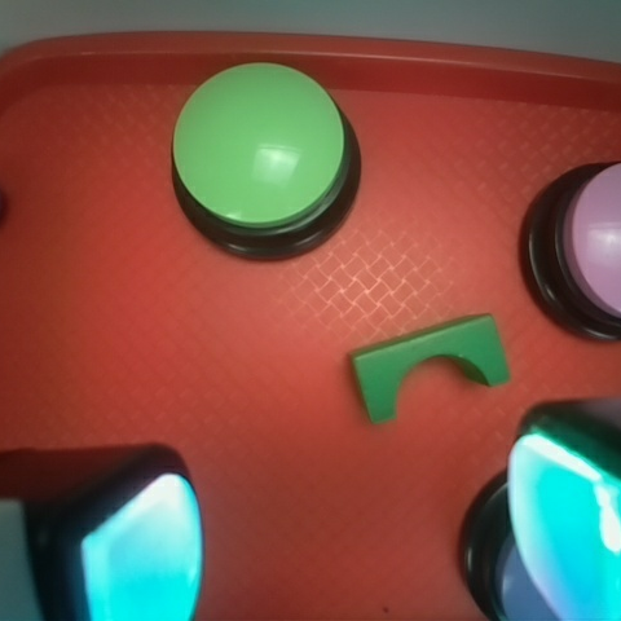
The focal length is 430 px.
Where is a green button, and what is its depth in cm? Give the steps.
Location: (259, 130)
Endpoints: (174, 145), (344, 145)
Span in pixels = 344 - 174 = 170 px
Physical span ≈ 6.9 cm
Distance from the camera = focal length * physical span / span in pixels = 430 * 6.9 / 170 = 17.5 cm
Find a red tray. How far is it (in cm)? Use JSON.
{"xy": [118, 329], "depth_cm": 19.5}
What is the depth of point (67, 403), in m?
0.192
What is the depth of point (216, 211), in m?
0.168
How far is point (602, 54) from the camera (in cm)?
19.7
